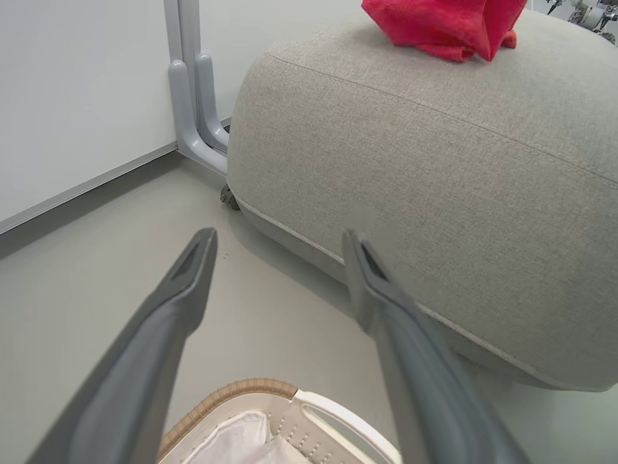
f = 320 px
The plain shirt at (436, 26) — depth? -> About 322mm.
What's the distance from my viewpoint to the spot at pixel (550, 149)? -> Approximately 290mm.
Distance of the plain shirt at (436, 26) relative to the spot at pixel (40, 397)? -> It's about 610mm.
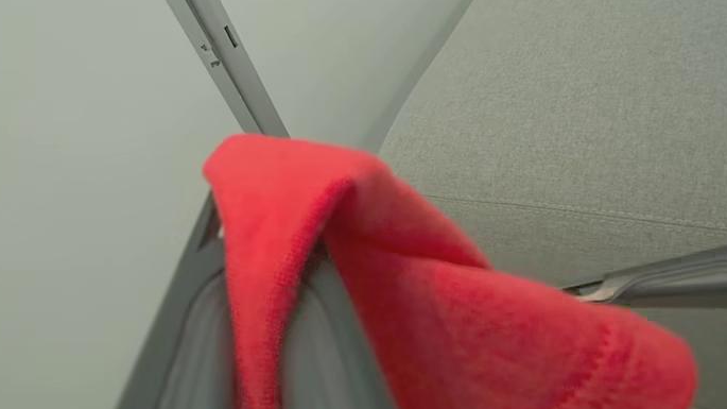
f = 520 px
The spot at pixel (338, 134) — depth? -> About 965mm.
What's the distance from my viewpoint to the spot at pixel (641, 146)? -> Approximately 508mm.
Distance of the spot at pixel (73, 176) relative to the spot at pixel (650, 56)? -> It's about 627mm.
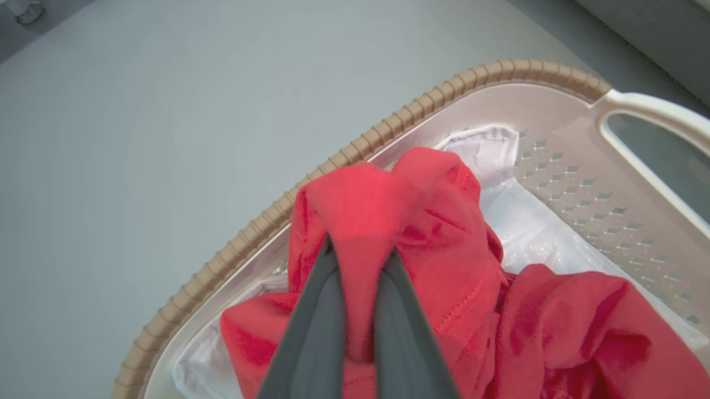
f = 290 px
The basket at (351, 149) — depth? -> About 143mm.
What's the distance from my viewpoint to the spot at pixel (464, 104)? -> Approximately 167mm.
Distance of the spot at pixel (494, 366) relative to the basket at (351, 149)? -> It's about 115mm.
